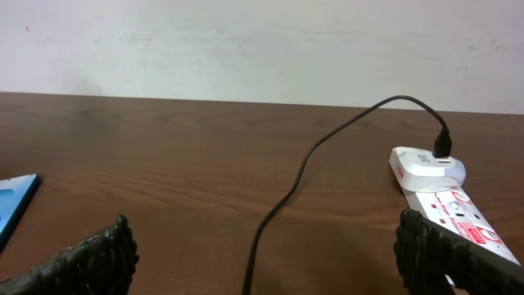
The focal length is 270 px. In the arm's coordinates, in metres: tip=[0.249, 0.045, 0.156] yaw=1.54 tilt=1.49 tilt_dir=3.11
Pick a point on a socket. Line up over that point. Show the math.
Socket: pixel (458, 216)
Spot straight below the gripper: below the image
Gap right in the image: about 0.208 m
Gap up in the image: about 0.144 m
Image right, in the arm's axes = (cos(yaw), sin(yaw)) = (cos(1.54), sin(1.54)) = (0.031, 1.000)
Image up, in the arm's axes = (-sin(yaw), cos(yaw)) = (-1.000, 0.031)
Move = gap right * image right + gap up * image up = 0.208 * (0.031, 1.000) + 0.144 * (-1.000, 0.031) = (-0.138, 0.212) m
Goal = tip + move = (0.249, 0.045) + (-0.138, 0.212) = (0.111, 0.257) m
Length of the move = sqrt((-0.138)^2 + 0.212^2) = 0.253 m
Lined up before the move (within 0.02 m)? 0.253 >= 0.02, so no
